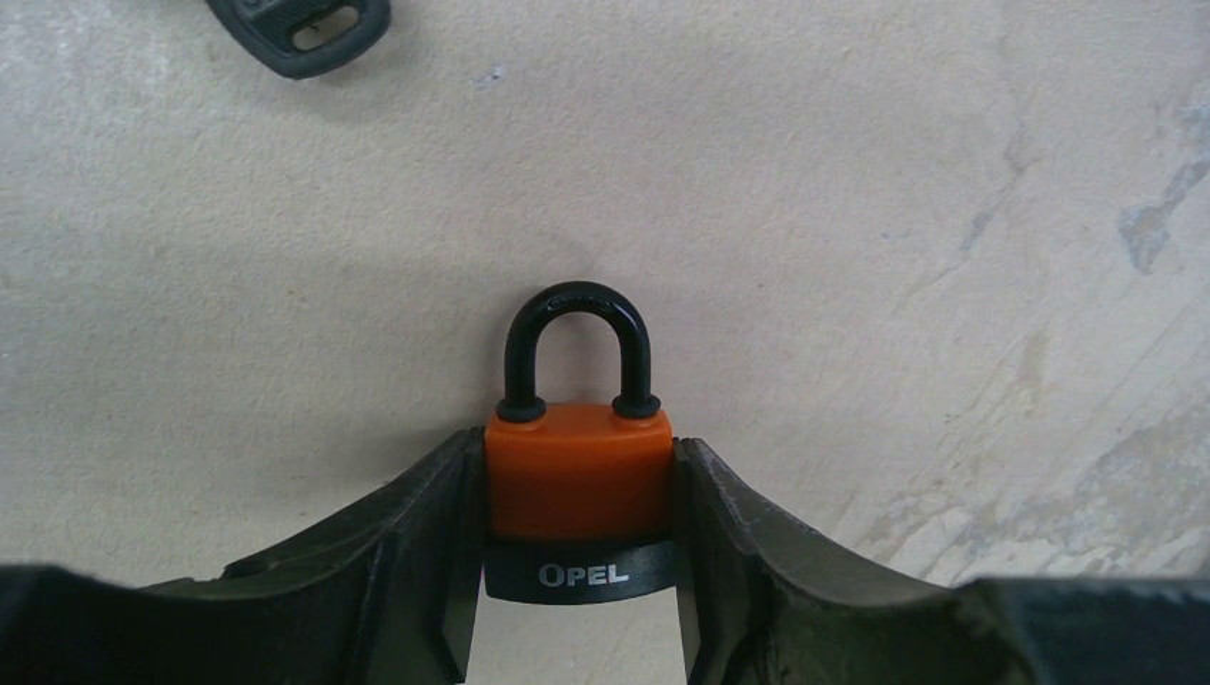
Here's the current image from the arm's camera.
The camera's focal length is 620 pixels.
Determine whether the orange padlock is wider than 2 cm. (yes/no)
Yes
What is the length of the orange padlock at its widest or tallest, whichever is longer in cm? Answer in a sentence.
The real-world length of the orange padlock comes to approximately 7.1 cm.
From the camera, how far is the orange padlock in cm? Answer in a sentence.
From where the picture was taken, the orange padlock is about 13.4 cm away.
